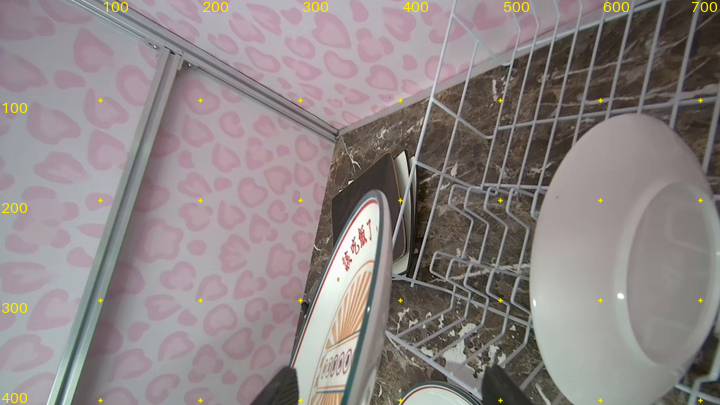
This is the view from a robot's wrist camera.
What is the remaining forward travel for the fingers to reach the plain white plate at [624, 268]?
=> 6.4 cm
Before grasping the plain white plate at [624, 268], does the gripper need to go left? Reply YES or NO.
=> NO
